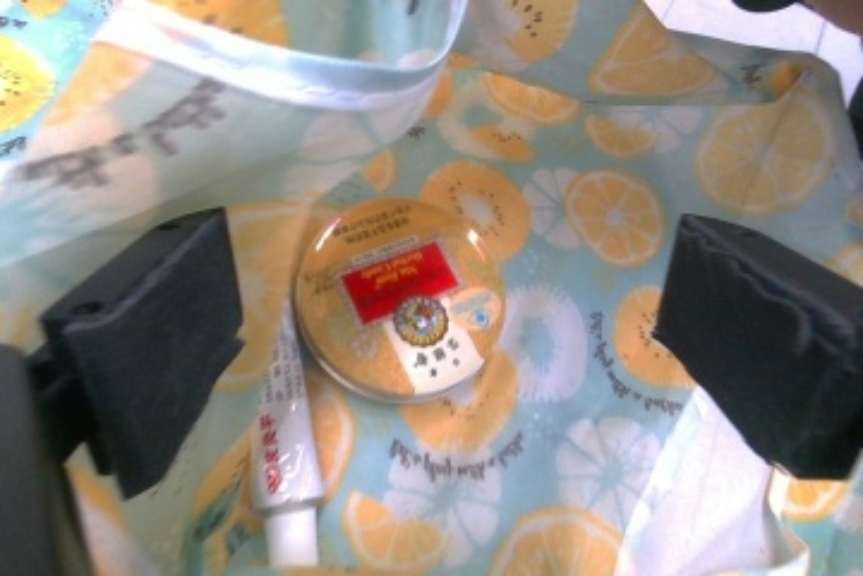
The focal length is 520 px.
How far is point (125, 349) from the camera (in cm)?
6.5
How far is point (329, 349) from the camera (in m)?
0.162
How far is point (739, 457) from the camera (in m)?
0.202
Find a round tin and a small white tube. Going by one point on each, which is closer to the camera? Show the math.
Round tin: at (401, 296), depth ≈ 17.2 cm
Small white tube: at (286, 462), depth ≈ 14.8 cm
Compare the depths: 14.8 < 17.2
Answer: small white tube
